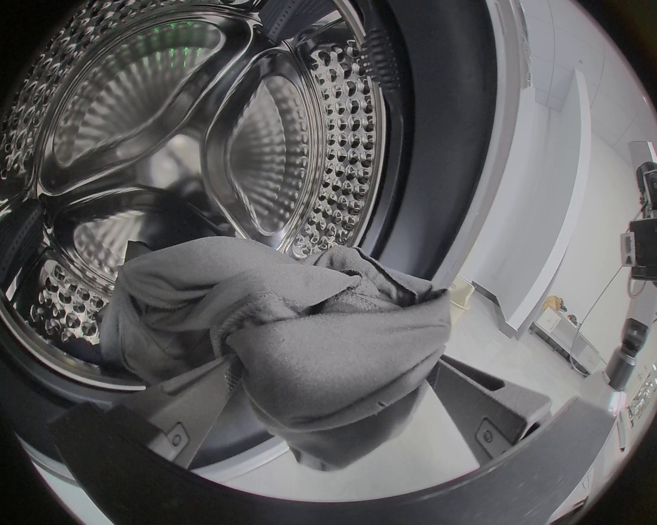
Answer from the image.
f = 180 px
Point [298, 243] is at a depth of 38 cm.
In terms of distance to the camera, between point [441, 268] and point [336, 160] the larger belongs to point [336, 160].
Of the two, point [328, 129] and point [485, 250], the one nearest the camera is point [328, 129].
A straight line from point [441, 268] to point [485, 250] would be 244 cm long.
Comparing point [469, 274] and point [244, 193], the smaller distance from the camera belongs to point [244, 193].
